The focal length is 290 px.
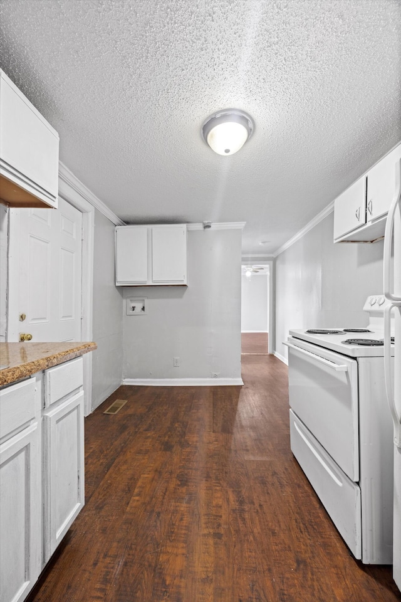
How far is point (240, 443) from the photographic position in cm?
249

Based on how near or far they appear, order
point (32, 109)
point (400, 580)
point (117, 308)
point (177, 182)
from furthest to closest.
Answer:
point (117, 308), point (177, 182), point (32, 109), point (400, 580)

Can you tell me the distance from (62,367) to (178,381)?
3.11 meters

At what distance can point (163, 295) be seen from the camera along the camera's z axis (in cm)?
438

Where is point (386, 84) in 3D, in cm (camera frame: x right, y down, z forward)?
(99, -116, 156)

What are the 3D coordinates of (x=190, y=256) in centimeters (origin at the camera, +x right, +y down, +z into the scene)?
(-15, -67, 434)

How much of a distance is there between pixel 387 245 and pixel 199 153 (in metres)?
1.66

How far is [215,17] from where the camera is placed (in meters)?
1.17

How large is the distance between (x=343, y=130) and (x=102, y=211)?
104 inches

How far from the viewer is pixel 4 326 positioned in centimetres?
182

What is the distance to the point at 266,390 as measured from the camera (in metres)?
4.04

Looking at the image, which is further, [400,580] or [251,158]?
[251,158]

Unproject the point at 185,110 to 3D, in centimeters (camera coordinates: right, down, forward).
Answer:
(-9, -116, 179)

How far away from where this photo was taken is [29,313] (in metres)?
2.13

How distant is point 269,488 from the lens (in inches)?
73.5

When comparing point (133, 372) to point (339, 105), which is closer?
point (339, 105)

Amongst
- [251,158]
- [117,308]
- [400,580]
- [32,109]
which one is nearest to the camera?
[400,580]

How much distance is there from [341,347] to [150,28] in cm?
165

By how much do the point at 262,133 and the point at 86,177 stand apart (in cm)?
163

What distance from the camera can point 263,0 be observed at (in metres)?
1.11

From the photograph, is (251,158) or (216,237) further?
(216,237)

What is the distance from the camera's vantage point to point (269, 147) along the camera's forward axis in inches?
86.4

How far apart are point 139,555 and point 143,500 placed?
39 centimetres
